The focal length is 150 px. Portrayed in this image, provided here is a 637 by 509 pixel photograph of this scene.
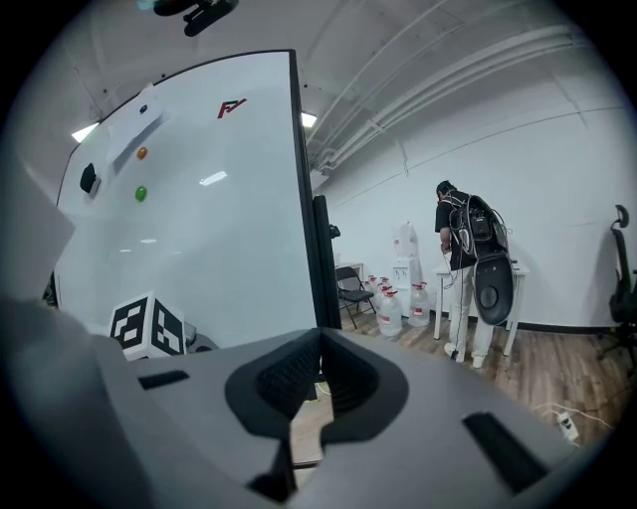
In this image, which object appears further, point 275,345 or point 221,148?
point 221,148

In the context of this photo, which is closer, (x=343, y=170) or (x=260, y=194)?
(x=260, y=194)

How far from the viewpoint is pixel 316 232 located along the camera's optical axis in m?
0.244

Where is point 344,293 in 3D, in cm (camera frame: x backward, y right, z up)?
(-233.9, 37.7, -64.5)

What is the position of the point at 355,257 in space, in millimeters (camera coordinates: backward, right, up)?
(-3161, 738, -96)

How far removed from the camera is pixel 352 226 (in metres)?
3.185

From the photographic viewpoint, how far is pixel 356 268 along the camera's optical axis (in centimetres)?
286.7

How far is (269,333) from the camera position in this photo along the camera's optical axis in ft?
0.752

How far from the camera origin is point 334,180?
11.679 ft

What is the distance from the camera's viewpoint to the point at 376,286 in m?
2.279

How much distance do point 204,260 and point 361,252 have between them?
9.798 ft

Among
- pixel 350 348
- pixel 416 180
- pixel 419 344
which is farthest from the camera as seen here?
pixel 416 180

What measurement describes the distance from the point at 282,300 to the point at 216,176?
247 millimetres

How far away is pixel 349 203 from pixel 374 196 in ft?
2.168

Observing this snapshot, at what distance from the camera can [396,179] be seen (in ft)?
7.431

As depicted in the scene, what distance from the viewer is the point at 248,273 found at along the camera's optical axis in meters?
0.227

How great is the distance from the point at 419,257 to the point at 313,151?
288.6 centimetres
